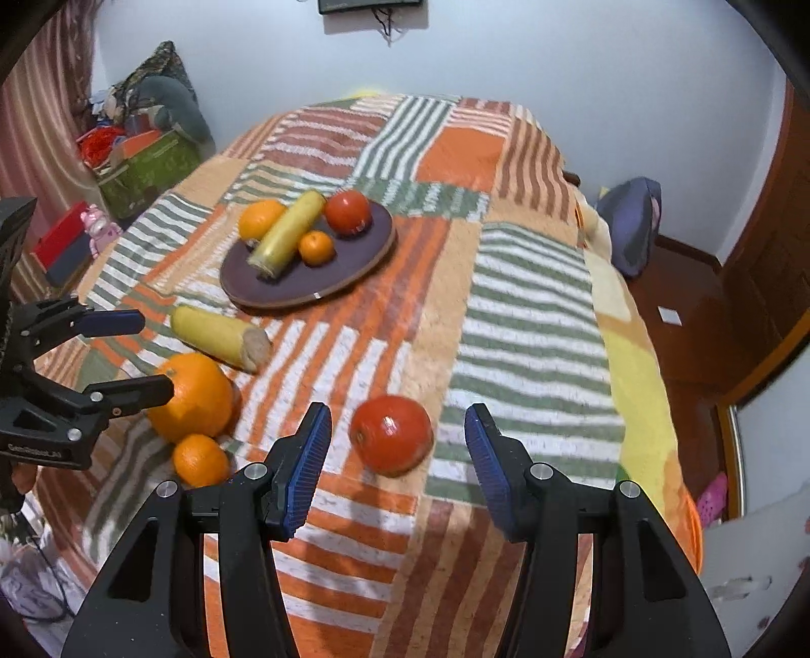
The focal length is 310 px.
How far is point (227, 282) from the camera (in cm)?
27.8
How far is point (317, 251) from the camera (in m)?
0.282
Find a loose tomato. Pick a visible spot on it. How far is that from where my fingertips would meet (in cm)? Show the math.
Where the fingertips would meet: pixel (398, 421), depth ≈ 12.9 cm
Loose tomato: pixel (393, 434), depth ≈ 15.3 cm
Forward = object depth - fingertip depth = 15.3 - 12.9 = 2.4 cm
Right of the fingertips ≈ -0.3 cm
Down from the fingertips ≈ 1.4 cm
Distance = √(forward² + right² + down²) = √(2.4² + (-0.3)² + 1.4²) = 2.8 cm
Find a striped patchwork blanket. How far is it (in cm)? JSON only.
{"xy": [532, 314], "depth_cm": 24.4}
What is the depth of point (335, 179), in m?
0.438
